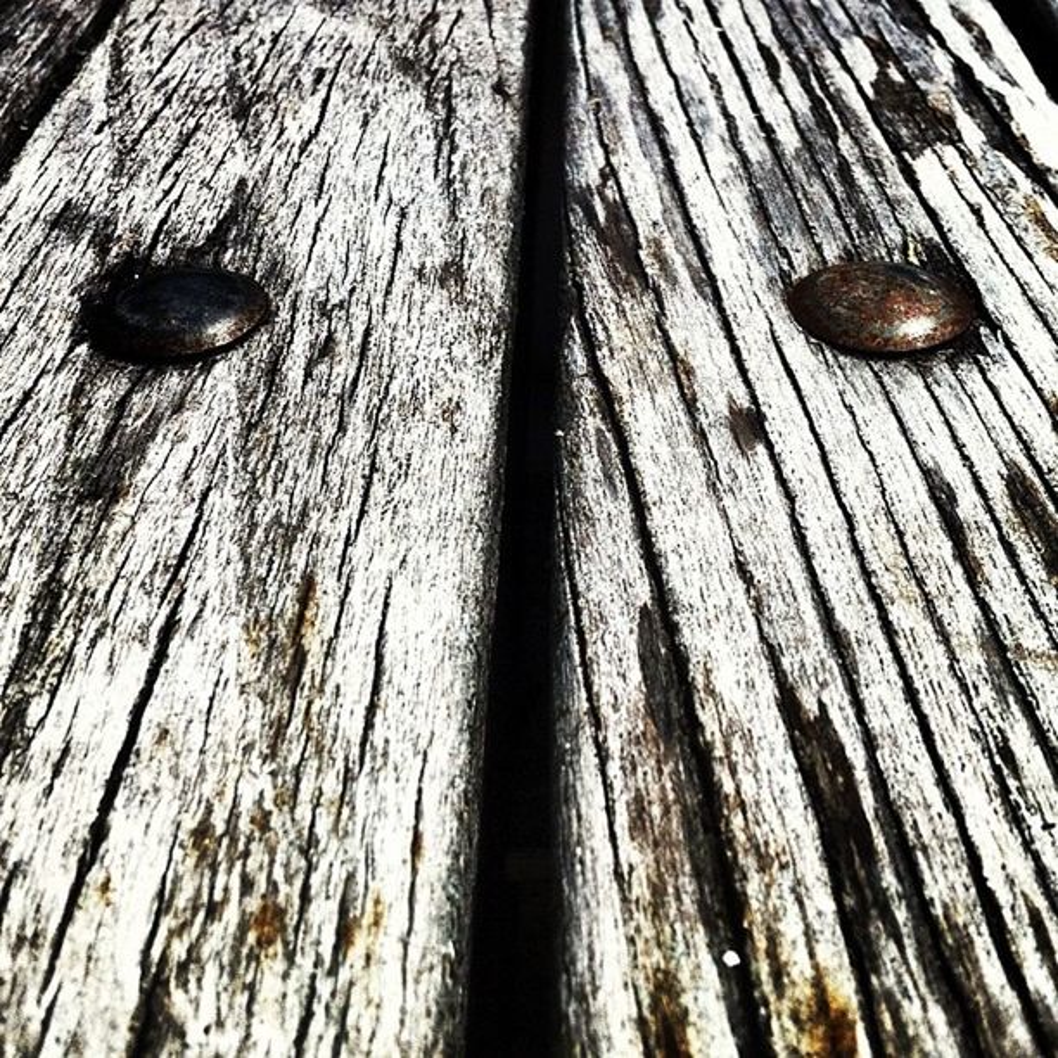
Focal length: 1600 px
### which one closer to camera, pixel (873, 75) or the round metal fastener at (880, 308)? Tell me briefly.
Should be the round metal fastener at (880, 308).

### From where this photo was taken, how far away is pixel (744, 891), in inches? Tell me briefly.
Somewhere near 5.4 inches.

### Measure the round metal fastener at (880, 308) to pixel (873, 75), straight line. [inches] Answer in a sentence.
My estimate is 2.5 inches.

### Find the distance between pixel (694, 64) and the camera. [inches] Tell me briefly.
Approximately 9.3 inches.

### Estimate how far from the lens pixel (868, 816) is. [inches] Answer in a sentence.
It's about 5.6 inches away.

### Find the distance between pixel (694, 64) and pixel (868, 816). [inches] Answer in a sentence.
It's about 5.2 inches.

